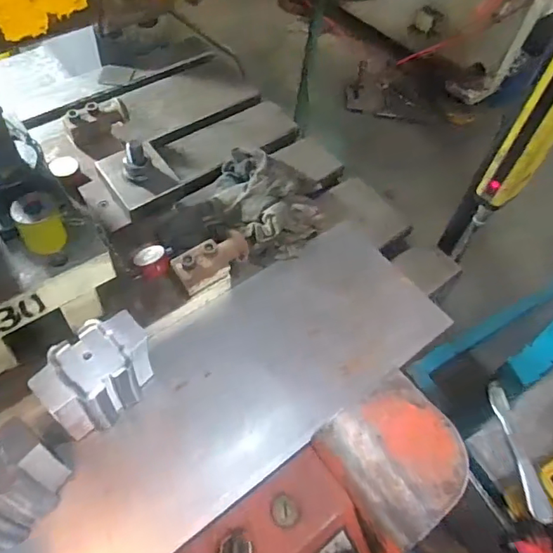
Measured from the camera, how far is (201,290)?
601mm

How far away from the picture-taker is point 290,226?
25.88 inches

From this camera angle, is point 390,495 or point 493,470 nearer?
point 390,495

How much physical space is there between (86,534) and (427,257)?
0.521 m

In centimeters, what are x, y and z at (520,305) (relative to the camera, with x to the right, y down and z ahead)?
(52.6, 5.5, 114.1)

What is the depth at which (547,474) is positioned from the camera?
0.708m

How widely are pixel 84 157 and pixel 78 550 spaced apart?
486mm

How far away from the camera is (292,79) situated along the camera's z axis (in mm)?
2494

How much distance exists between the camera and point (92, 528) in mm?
508

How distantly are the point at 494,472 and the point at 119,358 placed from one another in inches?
24.56

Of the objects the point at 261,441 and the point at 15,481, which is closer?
the point at 15,481

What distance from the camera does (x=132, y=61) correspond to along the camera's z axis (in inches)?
32.97

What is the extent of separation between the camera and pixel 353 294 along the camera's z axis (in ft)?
2.142

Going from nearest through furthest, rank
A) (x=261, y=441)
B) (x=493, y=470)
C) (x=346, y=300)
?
(x=261, y=441), (x=346, y=300), (x=493, y=470)

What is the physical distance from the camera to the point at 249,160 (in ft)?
2.360

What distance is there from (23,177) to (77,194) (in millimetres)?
157

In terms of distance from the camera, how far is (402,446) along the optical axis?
1.749 ft

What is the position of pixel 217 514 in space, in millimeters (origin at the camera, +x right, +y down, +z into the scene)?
(-60, 229, 521)

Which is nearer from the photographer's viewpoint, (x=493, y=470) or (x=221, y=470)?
(x=221, y=470)

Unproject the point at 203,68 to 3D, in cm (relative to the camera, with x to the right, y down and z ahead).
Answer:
(-13.8, -39.3, 90.0)

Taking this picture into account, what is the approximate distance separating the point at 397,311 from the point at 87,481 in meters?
0.399

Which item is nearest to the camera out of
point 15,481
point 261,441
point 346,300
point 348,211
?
point 15,481

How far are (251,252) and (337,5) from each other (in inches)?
87.10
